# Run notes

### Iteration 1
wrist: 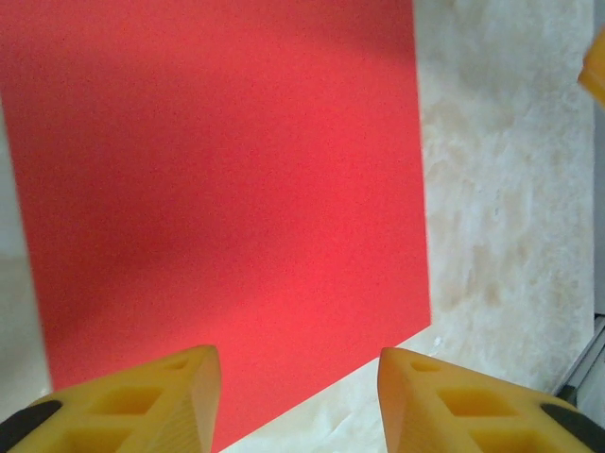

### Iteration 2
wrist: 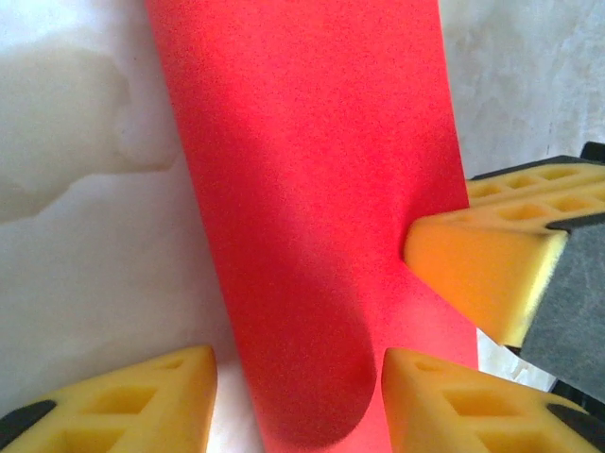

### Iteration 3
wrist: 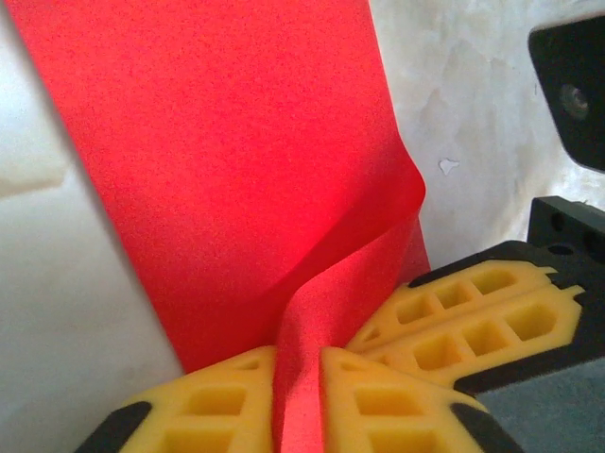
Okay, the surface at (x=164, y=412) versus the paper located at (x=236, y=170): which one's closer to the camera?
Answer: surface at (x=164, y=412)
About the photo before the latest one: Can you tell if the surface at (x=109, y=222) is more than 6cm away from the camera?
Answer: yes
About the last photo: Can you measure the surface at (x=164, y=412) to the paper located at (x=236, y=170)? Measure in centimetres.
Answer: 5.3
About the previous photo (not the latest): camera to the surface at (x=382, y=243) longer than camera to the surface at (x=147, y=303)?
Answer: yes
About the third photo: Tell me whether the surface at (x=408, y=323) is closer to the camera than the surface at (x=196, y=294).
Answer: no
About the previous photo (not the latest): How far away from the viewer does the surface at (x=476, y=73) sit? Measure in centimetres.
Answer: 16.3
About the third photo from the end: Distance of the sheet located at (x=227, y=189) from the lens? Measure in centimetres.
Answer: 13.6
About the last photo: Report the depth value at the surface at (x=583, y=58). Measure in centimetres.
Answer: 8.5
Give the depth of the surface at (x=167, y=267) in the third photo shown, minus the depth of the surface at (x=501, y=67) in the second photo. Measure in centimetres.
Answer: -9.9
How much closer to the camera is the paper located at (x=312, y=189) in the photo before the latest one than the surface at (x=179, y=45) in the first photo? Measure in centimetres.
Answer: 3.4
